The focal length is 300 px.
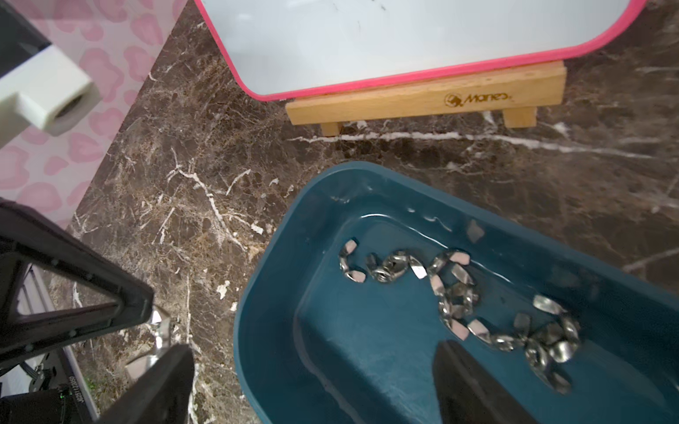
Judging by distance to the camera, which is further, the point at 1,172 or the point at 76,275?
the point at 1,172

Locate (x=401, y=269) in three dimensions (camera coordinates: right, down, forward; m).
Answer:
(0.045, 0.039, 0.231)

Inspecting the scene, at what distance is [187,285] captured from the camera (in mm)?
331

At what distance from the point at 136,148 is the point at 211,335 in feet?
1.141

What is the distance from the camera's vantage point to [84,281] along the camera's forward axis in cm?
12.9

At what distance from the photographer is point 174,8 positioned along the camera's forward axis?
0.555 metres

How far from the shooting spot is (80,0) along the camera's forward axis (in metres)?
0.439

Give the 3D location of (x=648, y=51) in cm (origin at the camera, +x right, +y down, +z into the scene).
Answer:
(20.1, -9.9, 21.2)

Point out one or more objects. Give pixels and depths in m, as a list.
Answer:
- small shiny wing nut [159, 324]: 0.333 m
- wooden easel [428, 100]: 0.206 m

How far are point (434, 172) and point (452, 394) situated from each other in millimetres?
183

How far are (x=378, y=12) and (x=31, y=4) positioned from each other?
1.906 ft

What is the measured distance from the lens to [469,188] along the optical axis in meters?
0.235

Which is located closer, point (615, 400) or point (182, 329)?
point (615, 400)

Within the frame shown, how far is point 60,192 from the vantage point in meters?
0.504

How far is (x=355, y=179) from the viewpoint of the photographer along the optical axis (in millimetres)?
216

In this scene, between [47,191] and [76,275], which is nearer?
[76,275]

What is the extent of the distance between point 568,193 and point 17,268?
30.0 centimetres

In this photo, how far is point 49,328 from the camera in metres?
0.122
